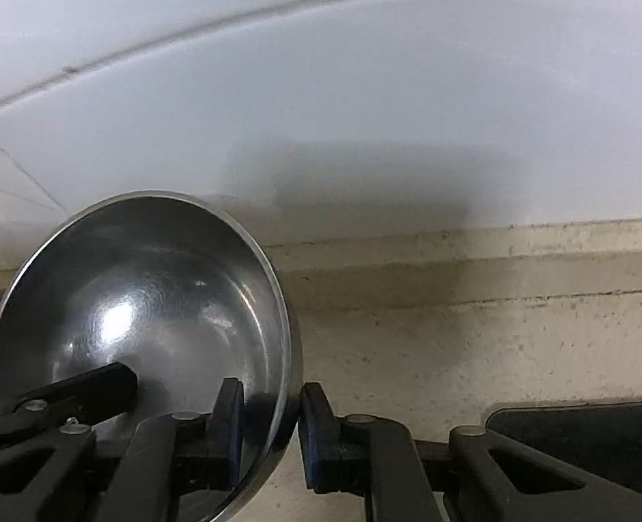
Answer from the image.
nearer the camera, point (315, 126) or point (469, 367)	point (315, 126)
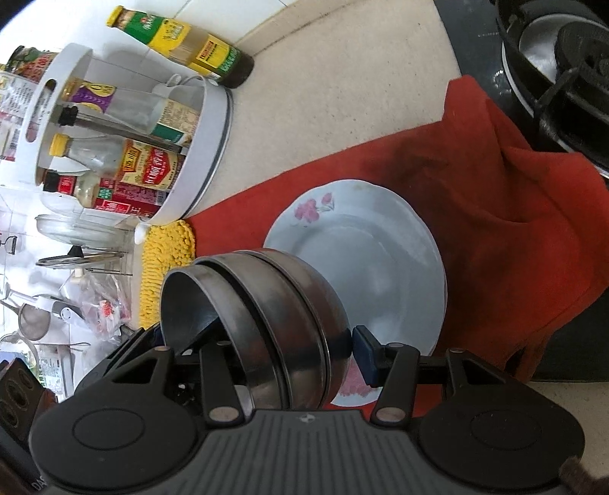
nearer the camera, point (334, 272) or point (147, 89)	point (334, 272)
